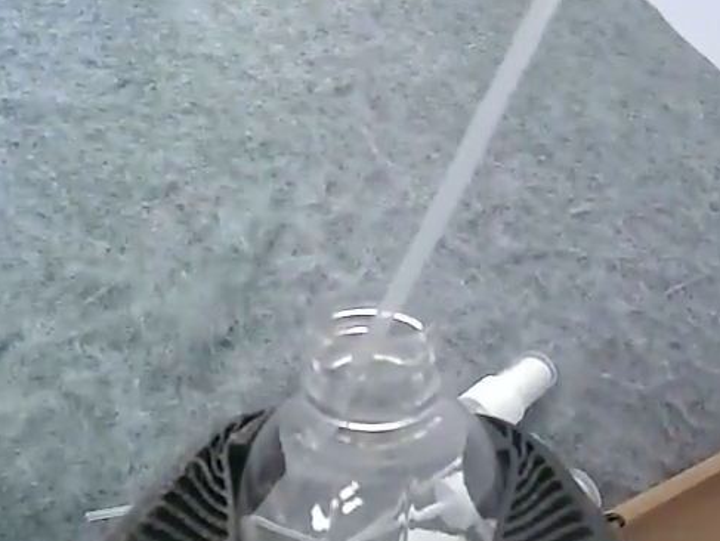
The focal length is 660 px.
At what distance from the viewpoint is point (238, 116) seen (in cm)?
38.0

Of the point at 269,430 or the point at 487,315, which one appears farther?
the point at 487,315

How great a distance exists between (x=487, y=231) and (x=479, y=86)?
0.388 ft

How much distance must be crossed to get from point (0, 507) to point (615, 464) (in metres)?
0.247

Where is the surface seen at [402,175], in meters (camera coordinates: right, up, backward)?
(0.024, 0.053, -0.373)

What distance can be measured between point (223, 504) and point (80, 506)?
0.543 feet

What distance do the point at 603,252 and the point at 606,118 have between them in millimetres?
113

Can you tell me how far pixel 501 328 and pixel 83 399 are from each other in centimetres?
18.9

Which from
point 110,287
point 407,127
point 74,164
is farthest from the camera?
point 407,127

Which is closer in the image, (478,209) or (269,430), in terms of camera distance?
(269,430)

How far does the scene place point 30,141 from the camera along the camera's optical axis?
1.136 ft

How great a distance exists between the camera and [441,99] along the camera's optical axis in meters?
0.416

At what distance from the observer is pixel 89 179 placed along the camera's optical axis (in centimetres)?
33.7

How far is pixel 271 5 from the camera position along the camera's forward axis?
441mm

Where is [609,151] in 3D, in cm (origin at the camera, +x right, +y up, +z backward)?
(15.8, 7.5, -41.6)

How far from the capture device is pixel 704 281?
0.366 metres

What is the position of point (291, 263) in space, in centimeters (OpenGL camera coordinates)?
(-3.1, 0.3, -31.4)

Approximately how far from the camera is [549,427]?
300mm

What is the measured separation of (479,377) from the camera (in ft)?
1.006

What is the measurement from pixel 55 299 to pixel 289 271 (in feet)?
0.322

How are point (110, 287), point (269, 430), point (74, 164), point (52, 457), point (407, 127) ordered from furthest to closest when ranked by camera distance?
point (407, 127) > point (74, 164) > point (110, 287) > point (52, 457) > point (269, 430)

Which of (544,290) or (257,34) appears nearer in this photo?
(544,290)

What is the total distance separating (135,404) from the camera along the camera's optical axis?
264 mm
